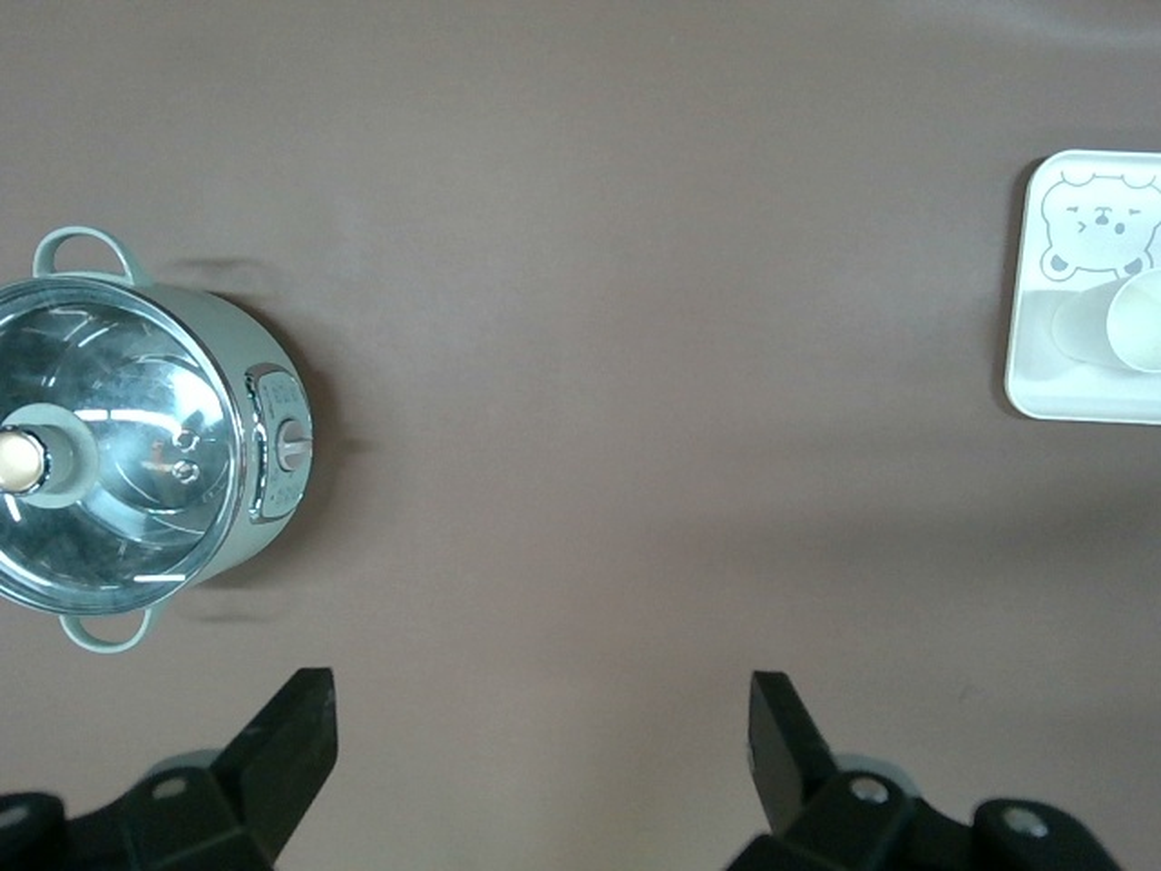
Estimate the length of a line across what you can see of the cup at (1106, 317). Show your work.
Real size ≈ 6.4 cm
Endpoints: (1106, 283), (1106, 365)
Size in pixels = 365 − 283 = 82 px
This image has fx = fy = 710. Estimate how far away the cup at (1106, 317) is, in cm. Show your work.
Depth = focal length × real size / size in pixels = 710 × 6.4 / 82 = 55.4 cm
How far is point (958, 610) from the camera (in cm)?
62.6
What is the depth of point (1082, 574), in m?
0.620
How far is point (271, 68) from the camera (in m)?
0.587
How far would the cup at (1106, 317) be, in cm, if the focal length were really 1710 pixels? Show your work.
Depth = focal length × real size / size in pixels = 1710 × 6.4 / 82 = 133.5 cm
